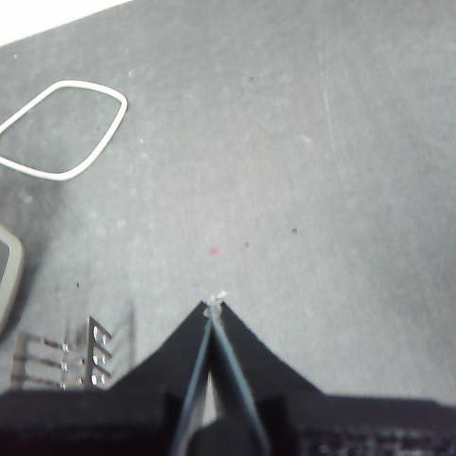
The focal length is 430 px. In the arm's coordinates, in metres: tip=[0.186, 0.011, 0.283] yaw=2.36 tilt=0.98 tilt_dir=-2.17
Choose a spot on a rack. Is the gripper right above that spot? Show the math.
Rack: pixel (73, 357)
Spot straight below the gripper: (299, 435)
Gap right in the image ≈ -0.220 m
Gap up in the image ≈ 0.075 m
Image right, in the arm's axes = (cos(yaw), sin(yaw)) = (cos(2.36), sin(2.36)) = (-0.710, 0.704)
Image up, in the arm's axes = (-sin(yaw), cos(yaw)) = (-0.704, -0.710)
Move = gap right × image right + gap up × image up = -0.220 × (-0.710, 0.704) + 0.075 × (-0.704, -0.710) = (0.103, -0.208) m
Goal = tip + move = (0.186, 0.011) + (0.103, -0.208) = (0.289, -0.197) m
Length of the move = √(0.103² + (-0.208)²) = 0.232 m
Lined up (within 0.02 m)? 0.232 ≥ 0.02, so no
